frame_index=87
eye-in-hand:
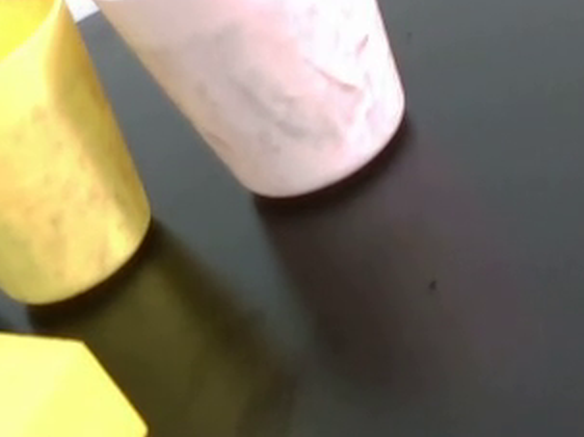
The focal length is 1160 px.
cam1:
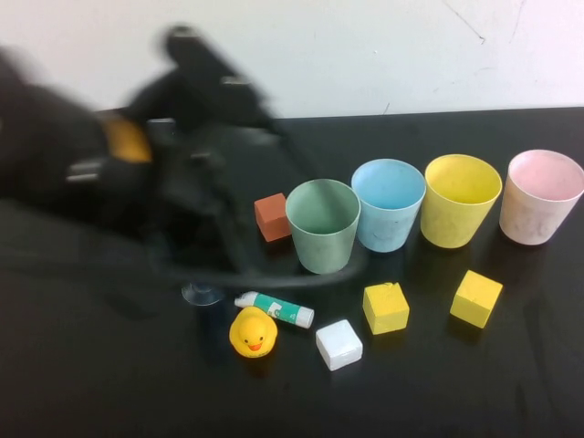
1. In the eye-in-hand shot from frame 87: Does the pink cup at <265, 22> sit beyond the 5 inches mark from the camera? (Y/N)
Y.
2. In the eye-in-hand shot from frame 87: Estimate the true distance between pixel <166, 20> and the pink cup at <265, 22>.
0.9 inches.
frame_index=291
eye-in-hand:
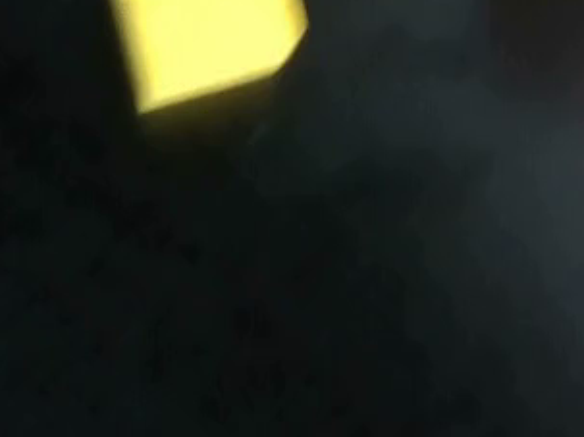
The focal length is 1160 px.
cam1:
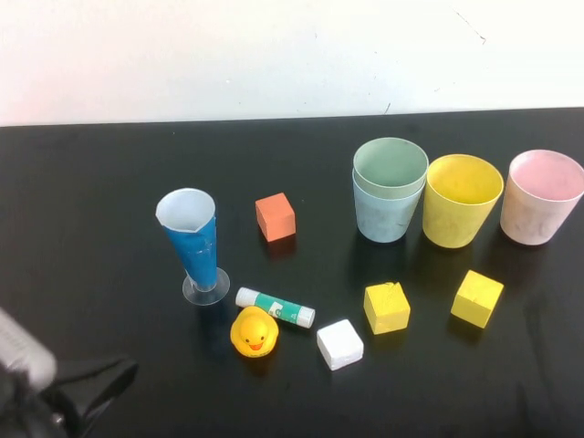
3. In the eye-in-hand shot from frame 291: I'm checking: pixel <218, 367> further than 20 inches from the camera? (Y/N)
N.
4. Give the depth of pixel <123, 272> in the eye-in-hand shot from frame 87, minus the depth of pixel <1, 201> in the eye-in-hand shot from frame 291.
2.2 inches.
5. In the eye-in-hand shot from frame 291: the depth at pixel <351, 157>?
11.5 inches.
